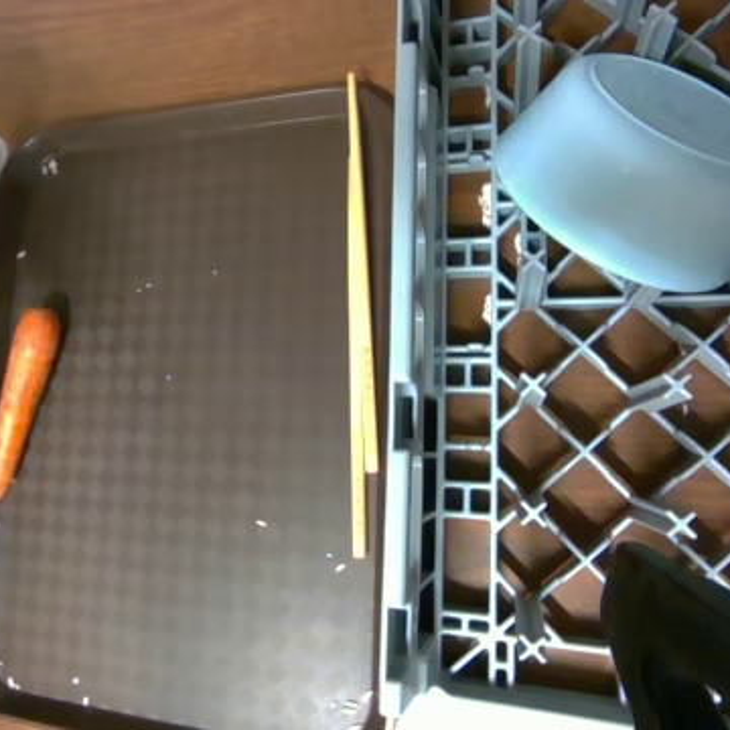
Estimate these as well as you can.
Quick one: lateral offset from the jaws to the brown tray @ (169, 591)?
64mm left, more or less.
How much should the claw move across and up or down to aim at the white bowl @ (637, 163)?
Roughly 137mm right and 37mm up.
How far to the side of the end effector does the orange carrot @ (35, 347) lie?
Approximately 160mm left.
